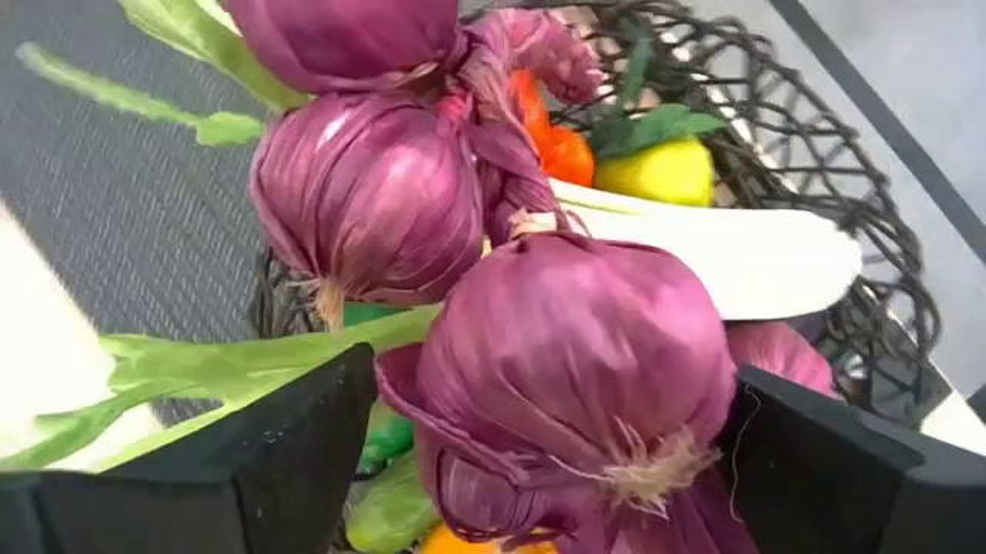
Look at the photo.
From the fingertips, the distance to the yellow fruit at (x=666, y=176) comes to 18 cm.
